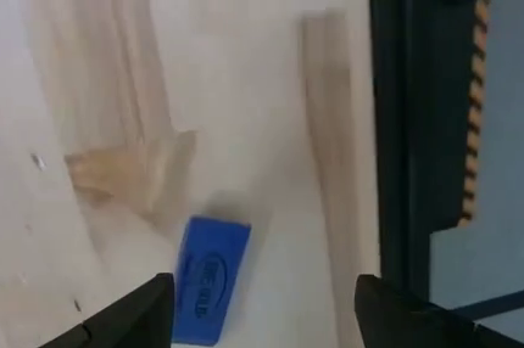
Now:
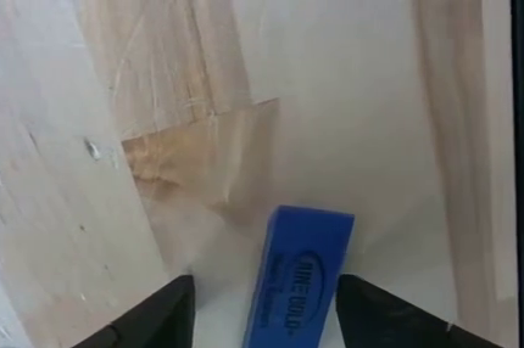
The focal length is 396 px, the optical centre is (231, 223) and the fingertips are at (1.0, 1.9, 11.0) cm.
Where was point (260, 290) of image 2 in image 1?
[177, 283]
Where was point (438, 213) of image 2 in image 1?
[318, 225]
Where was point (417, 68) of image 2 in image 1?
[304, 119]
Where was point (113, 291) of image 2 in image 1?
[52, 280]
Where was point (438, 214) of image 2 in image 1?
[318, 226]
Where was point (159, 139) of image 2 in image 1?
[96, 156]
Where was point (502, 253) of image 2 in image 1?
[367, 255]
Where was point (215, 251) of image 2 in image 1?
[140, 249]
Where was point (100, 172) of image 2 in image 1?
[44, 181]
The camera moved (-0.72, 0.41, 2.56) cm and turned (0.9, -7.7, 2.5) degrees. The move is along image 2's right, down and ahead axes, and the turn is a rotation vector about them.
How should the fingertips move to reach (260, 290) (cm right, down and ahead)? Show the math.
In image 1: (177, 283)
Lens distortion: small
Without the rotation = (177, 283) rotated by (-0.9, 7.7, -2.5) degrees = (233, 290)
Disparity in x = 233 - 260 = -27 px
Pixels from centre = 233 - 231 = 2 px
Depth = (focal length × move right - pixels from centre × move ahead) / disparity = (396 × (-0.72) - 2 × 2.56) / (-27) = (-285.12 - 5.12) / (-27) = -290.24 / (-27) = 10.7 cm
Right of the camera = (x - centre x) × depth / focal length = (260 - 231) × 10.7 / 396 = 0.8 cm
Down from the camera = (y - centre y) × depth / focal length = (290 - 223) × 10.7 / 396 = 1.8 cm
Offset = (right, down, depth) - fingertips = (0.8, 1.8, 10.7) - (1.0, 1.9, 11.0) = (-0.2, -0.1, -0.3) cm
Between the fingers? yes
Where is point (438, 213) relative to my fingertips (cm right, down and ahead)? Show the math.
In image 1: (318, 225)
Lens distortion: small
Without the rotation = (318, 225) rotated by (-0.9, 7.7, -2.5) degrees = (376, 226)
Disparity in x = 376 - 438 = -62 px
Pixels from centre = 376 - 231 = 145 px
Depth = (focal length × move right - pixels from centre × move ahead) / disparity = (396 × (-0.72) - 145 × 2.56) / (-62) = (-285.12 - 371.2) / (-62) = -656.32 / (-62) = 10.6 cm
Right of the camera = (x - centre x) × depth / focal length = (438 - 231) × 10.6 / 396 = 5.5 cm
Down from the camera = (y - centre y) × depth / focal length = (213 - 223) × 10.6 / 396 = -0.3 cm
Offset = (right, down, depth) - fingertips = (5.5, -0.3, 10.6) - (1.0, 1.9, 11.0) = (4.5, -2.2, -0.4) cm
Between the fingers? no
